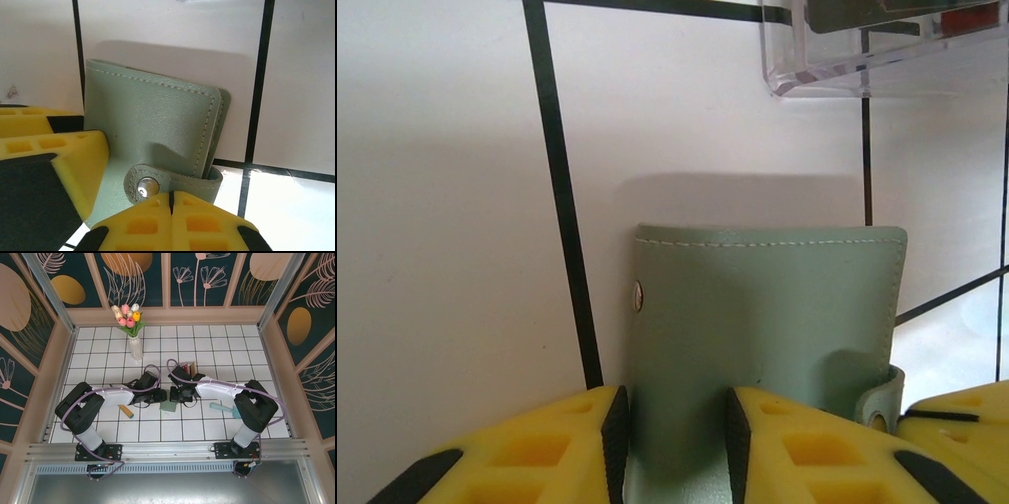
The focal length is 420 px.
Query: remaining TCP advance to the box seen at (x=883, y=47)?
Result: 44 mm
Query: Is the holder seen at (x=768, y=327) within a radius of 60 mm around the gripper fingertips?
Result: Yes
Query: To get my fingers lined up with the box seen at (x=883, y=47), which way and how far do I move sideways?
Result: 50 mm right
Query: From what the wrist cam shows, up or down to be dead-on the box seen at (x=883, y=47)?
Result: Up
